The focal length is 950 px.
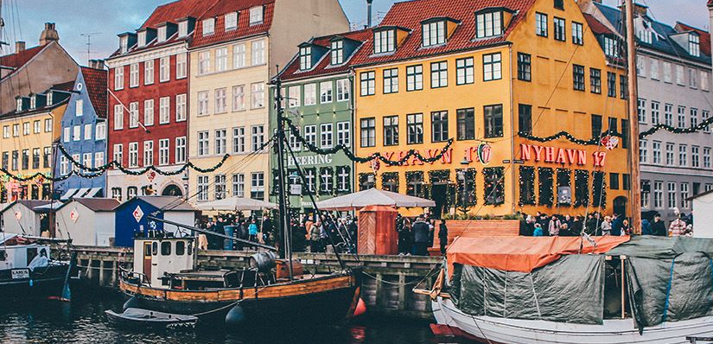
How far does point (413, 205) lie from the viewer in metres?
37.5

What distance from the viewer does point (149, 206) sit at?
157ft

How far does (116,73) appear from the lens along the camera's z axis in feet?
233

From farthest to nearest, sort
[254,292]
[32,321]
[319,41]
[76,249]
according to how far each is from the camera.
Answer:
[319,41] → [76,249] → [32,321] → [254,292]

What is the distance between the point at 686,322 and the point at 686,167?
43.1 metres

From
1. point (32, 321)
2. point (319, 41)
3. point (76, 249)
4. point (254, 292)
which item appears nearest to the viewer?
point (254, 292)

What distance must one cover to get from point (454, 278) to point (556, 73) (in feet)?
88.7

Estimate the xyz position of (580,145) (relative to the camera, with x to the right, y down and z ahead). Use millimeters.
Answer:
(12182, -1441, 52225)

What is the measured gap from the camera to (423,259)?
103ft

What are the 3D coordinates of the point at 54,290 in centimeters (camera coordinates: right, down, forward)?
(-1285, 506, 4024)

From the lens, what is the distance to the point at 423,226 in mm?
33966

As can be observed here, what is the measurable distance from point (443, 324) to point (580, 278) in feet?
16.9

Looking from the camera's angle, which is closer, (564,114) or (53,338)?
(53,338)

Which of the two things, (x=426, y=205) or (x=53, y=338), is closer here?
(x=53, y=338)

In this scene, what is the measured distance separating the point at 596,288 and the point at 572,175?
28426 millimetres

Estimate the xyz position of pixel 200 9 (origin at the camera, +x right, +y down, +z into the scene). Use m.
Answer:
(-11.41, -11.88, 69.26)

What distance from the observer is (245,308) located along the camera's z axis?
28.7 meters

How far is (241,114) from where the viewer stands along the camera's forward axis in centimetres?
6159

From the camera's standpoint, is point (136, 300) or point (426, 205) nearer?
point (136, 300)

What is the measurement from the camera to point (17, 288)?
3929 cm

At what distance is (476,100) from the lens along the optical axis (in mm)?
49976

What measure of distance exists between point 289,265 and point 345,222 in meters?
10.9

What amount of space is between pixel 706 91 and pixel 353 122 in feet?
88.5
